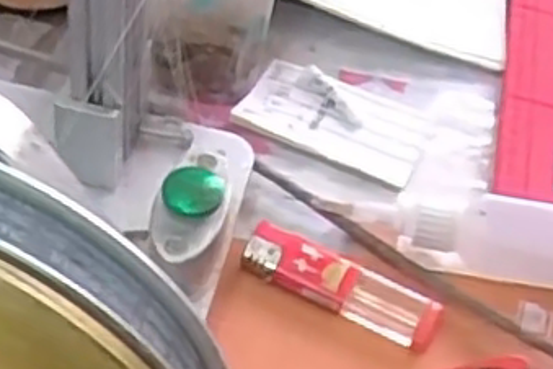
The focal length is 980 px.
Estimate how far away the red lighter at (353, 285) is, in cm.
39.7
